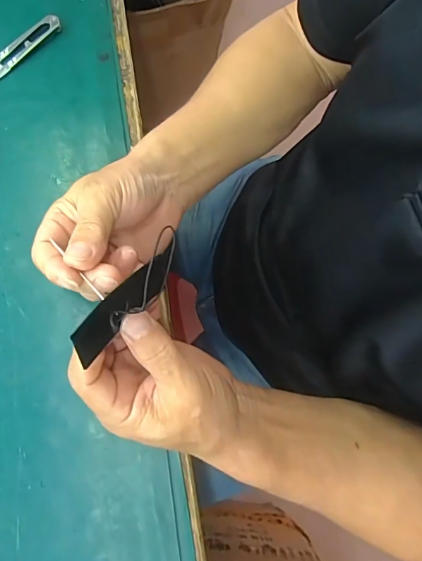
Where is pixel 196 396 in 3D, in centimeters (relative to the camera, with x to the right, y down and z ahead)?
(-1.3, 6.4, 26.1)

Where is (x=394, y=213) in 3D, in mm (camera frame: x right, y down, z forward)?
(100, -43, 264)

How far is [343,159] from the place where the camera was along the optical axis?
0.31 metres

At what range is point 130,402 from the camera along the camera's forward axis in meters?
0.27

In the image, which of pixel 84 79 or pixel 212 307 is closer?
pixel 84 79

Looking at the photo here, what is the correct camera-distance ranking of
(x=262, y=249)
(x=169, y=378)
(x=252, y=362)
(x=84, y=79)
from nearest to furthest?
(x=169, y=378) < (x=84, y=79) < (x=262, y=249) < (x=252, y=362)

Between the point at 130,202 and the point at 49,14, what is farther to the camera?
the point at 49,14

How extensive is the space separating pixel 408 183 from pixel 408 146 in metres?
0.02

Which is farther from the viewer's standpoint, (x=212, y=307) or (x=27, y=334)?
(x=212, y=307)

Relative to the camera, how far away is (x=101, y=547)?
32.0cm

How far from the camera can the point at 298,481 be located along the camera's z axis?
1.055 feet

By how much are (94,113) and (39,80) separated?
64 mm

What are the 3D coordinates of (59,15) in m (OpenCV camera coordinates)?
(-0.153, -0.271, 0.363)

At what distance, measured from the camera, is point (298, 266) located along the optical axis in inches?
15.24

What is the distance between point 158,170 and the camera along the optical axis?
0.30 meters

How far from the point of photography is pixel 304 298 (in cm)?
39.3

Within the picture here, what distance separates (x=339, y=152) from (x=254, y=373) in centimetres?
29.1

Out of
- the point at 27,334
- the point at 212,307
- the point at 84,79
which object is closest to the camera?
the point at 27,334

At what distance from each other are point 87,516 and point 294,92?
380mm

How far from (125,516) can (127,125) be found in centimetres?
32.1

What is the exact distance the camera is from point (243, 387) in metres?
0.33

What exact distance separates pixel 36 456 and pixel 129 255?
180 millimetres

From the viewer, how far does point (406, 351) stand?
0.29 meters
